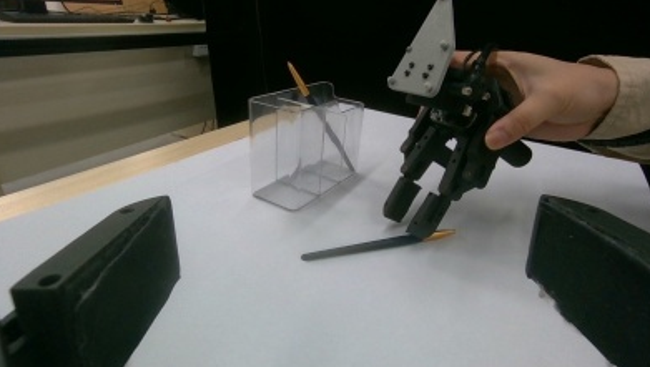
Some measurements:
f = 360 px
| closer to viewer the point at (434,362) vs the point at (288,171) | point at (434,362) |
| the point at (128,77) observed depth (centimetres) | 145.0 |
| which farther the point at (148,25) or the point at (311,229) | point at (148,25) |
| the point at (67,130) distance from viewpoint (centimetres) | 131.2 |
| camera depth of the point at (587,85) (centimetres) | 26.2 |
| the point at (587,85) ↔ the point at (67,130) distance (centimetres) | 156.2 |
